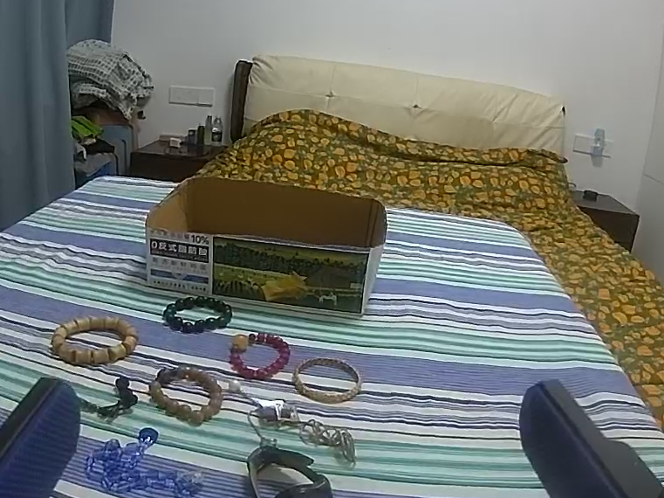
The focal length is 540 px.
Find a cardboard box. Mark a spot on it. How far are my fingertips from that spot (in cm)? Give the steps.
Where the fingertips would meet: at (301, 369), depth ≈ 12.9 cm
Cardboard box: at (270, 243), depth ≈ 61.6 cm
Ahead = object depth − fingertip depth = 61.6 − 12.9 = 48.7 cm
Right of the fingertips ≈ -3.1 cm
Down from the fingertips ≈ -1.1 cm
Total distance = √(ahead² + right² + down²) = √(48.7² + (-3.1)² + (-1.1)²) = 48.8 cm
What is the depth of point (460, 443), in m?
0.417
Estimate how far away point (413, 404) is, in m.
0.469
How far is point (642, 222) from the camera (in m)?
2.621
